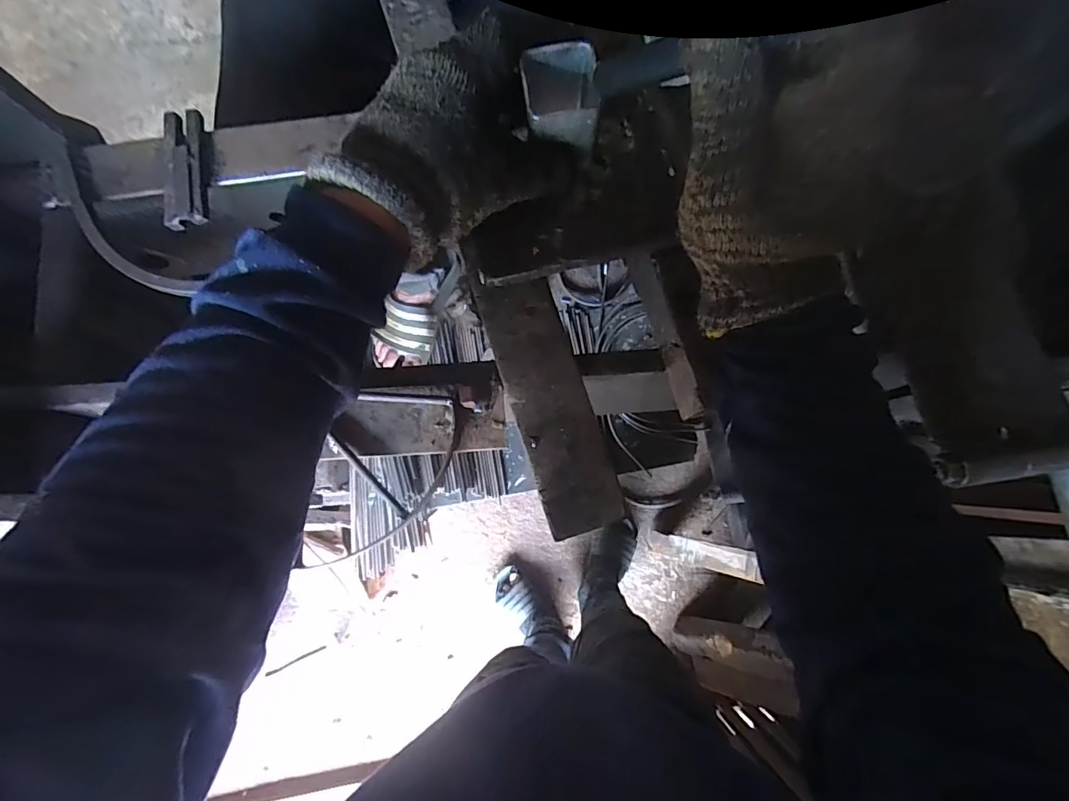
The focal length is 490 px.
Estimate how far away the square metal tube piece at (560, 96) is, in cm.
28.5
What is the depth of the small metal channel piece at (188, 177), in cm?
38.3
